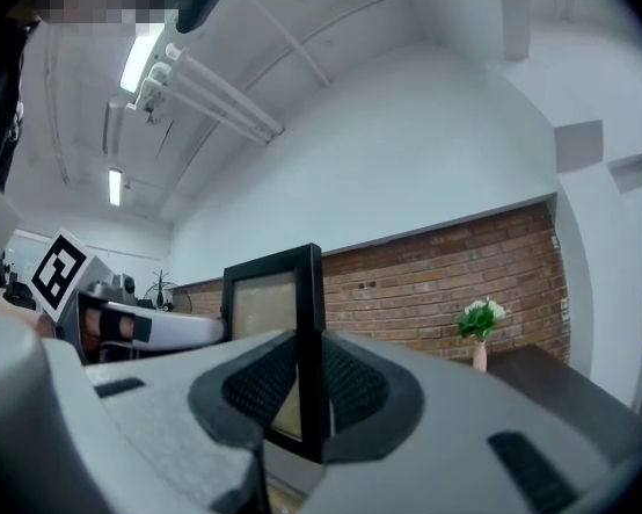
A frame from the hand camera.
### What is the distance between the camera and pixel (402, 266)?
93.6 cm.

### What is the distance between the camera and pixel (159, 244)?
325.3 cm.

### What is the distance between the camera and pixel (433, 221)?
75.3 cm.

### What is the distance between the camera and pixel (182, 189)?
257.3 cm.

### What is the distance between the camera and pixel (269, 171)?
153.4 cm.

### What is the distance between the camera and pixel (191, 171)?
220.7 cm.

